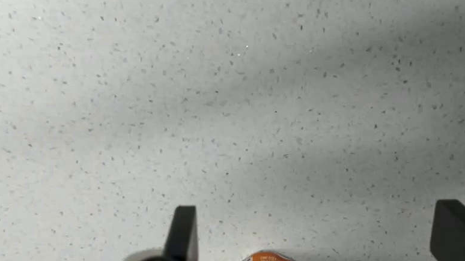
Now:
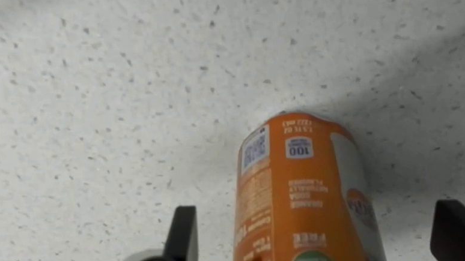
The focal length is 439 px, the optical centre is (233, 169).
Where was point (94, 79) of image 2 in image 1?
[160, 219]
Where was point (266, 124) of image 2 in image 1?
[251, 256]
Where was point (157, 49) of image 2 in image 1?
[197, 209]
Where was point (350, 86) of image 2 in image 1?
[299, 241]
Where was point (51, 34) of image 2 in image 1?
[144, 194]
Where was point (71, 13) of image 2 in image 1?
[157, 186]
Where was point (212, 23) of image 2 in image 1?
[229, 201]
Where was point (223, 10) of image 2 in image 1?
[235, 195]
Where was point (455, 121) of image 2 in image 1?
out of view
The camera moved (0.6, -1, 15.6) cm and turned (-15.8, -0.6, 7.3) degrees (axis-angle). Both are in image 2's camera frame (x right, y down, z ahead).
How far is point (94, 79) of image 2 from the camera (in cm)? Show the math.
In image 1: (160, 219)
Lens distortion: small
Corrected for the turn = (160, 219) rotated by (15.8, 0.6, -7.3) degrees = (164, 106)
Parallax in x = 164 − 94 = 70 px
Pixels from centre = 164 − 233 = -69 px
Depth = (focal length × move right − pixels from centre × move ahead) ÷ parallax = (439 × 0.6 − (-69) × 15.6) ÷ 70 = (263.4 − (-1076.4)) ÷ 70 = 1339.8 ÷ 70 = 19.1 cm
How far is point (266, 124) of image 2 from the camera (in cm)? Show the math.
In image 1: (251, 256)
Lens distortion: small
Corrected for the turn = (251, 256) rotated by (15.8, 0.6, -7.3) degrees = (258, 131)
Parallax in x = 258 − 266 = -8 px, too small to triangulate
Depth ≈ 19.7 cm
